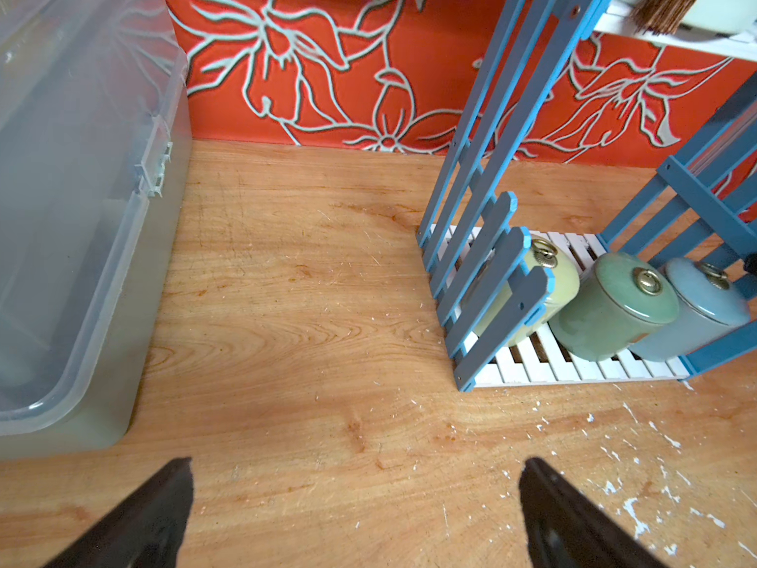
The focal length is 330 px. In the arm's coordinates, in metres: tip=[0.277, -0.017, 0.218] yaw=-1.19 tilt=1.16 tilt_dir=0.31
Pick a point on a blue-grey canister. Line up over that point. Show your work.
Blue-grey canister: pixel (715, 310)
Spot straight below the gripper: (310, 535)
Gap right in the image ≈ 0.369 m
Gap up in the image ≈ 0.160 m
Image right, in the arm's axes = (cos(yaw), sin(yaw)) = (cos(-1.19), sin(-1.19)) = (0.372, -0.928)
Image up, in the arm's axes = (-sin(yaw), cos(yaw)) = (0.928, 0.372)
Move = gap right × image right + gap up × image up = 0.369 × (0.372, -0.928) + 0.160 × (0.928, 0.372) = (0.286, -0.283) m
New position = tip + move = (0.277, -0.017) + (0.286, -0.283) = (0.563, -0.300) m
Distance to move = √(0.286² + (-0.283)²) = 0.402 m
Lined up before moving (within 0.02 m)? 0.402 ≥ 0.02, so no
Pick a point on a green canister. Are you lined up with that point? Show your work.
Green canister: pixel (624, 304)
Spot straight below the gripper: (310, 535)
Gap right in the image ≈ 0.276 m
Gap up in the image ≈ 0.163 m
Image right, in the arm's axes = (cos(yaw), sin(yaw)) = (cos(-1.19), sin(-1.19)) = (0.372, -0.928)
Image up, in the arm's axes = (-sin(yaw), cos(yaw)) = (0.928, 0.372)
Move = gap right × image right + gap up × image up = 0.276 × (0.372, -0.928) + 0.163 × (0.928, 0.372) = (0.254, -0.195) m
New position = tip + move = (0.277, -0.017) + (0.254, -0.195) = (0.531, -0.212) m
Distance to move = √(0.254² + (-0.195)²) = 0.320 m
Lined up (within 0.02 m)? 0.320 ≥ 0.02, so no
